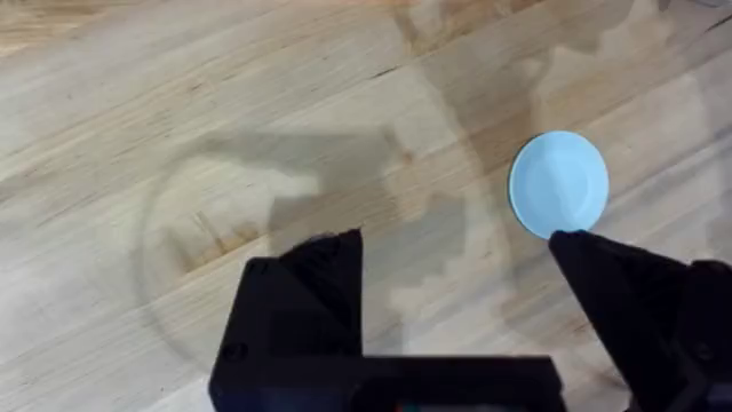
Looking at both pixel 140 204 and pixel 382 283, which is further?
pixel 382 283

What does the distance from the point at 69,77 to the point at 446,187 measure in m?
0.353

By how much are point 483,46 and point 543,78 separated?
2.93 inches

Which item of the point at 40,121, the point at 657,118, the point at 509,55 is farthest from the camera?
the point at 657,118

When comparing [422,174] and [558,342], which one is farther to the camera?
[558,342]

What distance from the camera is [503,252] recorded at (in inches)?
17.13

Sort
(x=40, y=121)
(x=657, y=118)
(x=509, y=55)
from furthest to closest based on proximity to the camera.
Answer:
(x=657, y=118), (x=509, y=55), (x=40, y=121)

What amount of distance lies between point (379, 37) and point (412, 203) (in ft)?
0.538

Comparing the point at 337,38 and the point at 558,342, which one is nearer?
the point at 337,38

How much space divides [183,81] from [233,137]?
6.5 centimetres

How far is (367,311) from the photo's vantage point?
41.0cm

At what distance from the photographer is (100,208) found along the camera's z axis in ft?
1.191

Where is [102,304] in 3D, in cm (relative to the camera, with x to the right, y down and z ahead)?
(-22.9, 8.3, 36.6)

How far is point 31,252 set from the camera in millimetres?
354

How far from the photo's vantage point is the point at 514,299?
1.440 feet

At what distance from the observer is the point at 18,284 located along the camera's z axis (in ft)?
1.159

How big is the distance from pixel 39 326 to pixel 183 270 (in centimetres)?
12.5

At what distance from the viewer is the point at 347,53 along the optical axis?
39.8 cm

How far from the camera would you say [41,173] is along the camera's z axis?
354 mm

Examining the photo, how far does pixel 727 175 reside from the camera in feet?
1.587

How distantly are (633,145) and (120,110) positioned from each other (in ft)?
1.700

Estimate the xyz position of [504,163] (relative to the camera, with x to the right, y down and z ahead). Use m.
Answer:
(0.147, -0.049, 0.432)

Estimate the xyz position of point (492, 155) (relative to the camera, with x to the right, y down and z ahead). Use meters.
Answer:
(0.133, -0.057, 0.429)
